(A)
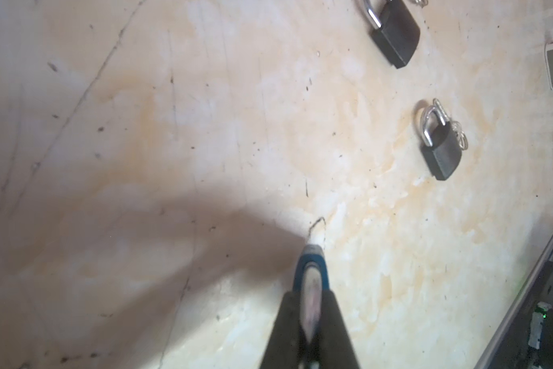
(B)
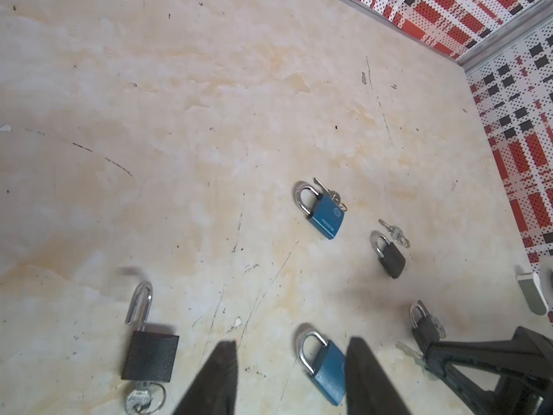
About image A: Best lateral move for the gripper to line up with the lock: right.
